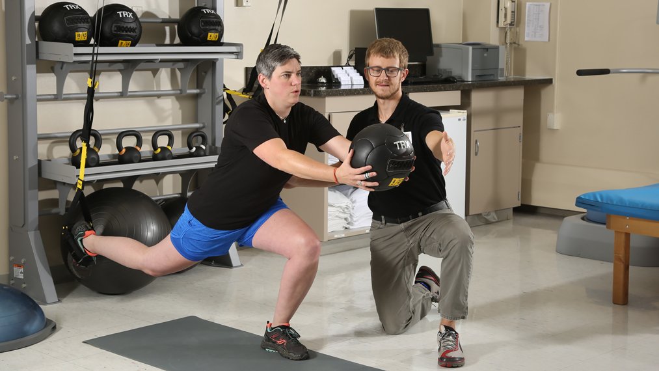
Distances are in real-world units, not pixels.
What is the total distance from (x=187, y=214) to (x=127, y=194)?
1.01 meters

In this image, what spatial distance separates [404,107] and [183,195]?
6.21 ft

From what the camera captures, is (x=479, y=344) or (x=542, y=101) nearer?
(x=479, y=344)

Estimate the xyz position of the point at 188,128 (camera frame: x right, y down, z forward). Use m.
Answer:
(-0.83, -0.34, 4.89)

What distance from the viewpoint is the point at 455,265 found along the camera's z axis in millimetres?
3225

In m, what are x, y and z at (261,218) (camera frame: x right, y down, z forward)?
(-0.27, 0.13, 3.29)

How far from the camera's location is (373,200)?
357 cm

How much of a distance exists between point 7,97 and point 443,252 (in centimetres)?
224

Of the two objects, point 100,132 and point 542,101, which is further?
point 542,101

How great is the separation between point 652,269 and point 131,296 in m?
2.93

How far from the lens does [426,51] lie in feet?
19.5

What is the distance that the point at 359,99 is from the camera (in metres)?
5.12

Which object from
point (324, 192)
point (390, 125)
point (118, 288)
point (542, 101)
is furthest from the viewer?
point (542, 101)

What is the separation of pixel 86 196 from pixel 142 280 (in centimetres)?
52

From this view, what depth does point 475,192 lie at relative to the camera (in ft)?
19.5

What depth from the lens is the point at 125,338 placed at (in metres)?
3.50

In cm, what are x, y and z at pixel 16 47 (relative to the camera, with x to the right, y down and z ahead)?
(-151, -66, 401)

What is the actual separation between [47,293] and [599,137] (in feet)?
13.4

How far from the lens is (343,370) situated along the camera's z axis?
313 centimetres

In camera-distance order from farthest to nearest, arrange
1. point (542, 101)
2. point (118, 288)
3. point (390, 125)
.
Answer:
1. point (542, 101)
2. point (118, 288)
3. point (390, 125)

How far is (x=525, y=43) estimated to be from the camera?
6.52 m

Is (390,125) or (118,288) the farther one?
(118,288)

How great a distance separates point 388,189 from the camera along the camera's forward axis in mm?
3209
